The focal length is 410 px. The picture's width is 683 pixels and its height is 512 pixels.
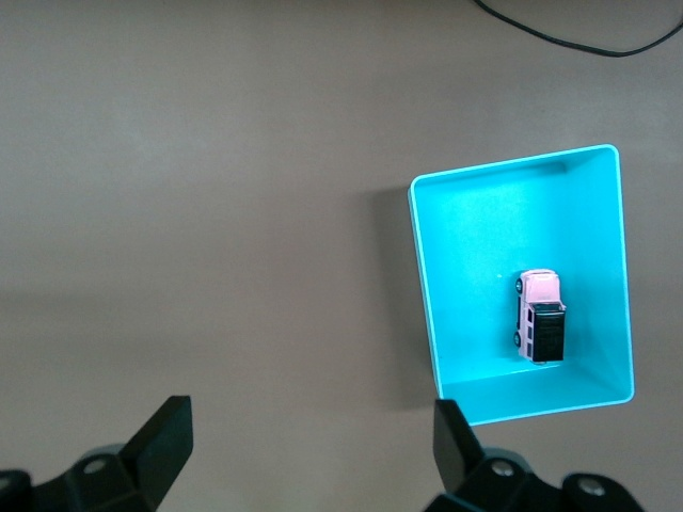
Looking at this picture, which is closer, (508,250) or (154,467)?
(154,467)

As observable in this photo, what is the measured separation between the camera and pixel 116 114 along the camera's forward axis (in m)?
0.54

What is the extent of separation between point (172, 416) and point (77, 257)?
534 millimetres

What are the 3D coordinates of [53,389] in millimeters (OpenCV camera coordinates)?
(-421, 192, 593)

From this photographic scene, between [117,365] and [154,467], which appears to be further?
[117,365]

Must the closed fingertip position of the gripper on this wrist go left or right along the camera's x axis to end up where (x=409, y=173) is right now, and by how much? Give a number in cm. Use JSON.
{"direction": "right", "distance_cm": 9.8}

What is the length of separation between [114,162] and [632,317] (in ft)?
2.45

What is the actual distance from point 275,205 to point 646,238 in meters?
0.52

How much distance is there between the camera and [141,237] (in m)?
0.56

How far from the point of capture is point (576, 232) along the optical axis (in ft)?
1.77

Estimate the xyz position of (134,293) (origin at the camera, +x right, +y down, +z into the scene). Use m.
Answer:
(-0.291, 0.051, 0.572)

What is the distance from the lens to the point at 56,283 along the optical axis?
0.57 metres

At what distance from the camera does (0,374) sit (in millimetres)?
590

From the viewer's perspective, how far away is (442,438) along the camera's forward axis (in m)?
0.14

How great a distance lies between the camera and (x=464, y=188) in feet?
1.82

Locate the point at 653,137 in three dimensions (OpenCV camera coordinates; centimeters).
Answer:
(41.5, -16.2, 54.8)

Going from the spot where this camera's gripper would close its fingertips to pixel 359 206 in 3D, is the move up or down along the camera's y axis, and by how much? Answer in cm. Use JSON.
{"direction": "up", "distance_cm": 12.9}

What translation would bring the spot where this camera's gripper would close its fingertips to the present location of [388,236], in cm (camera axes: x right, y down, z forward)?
(7.2, -8.9, 40.3)

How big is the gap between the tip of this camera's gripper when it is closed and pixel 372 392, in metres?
0.46

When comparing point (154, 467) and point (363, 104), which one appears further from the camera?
point (363, 104)

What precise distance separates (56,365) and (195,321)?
21.6cm

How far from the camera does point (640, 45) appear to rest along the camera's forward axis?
0.53 metres

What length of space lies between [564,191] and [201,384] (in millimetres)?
574

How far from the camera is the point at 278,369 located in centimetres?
59.1

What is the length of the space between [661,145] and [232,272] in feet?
1.99
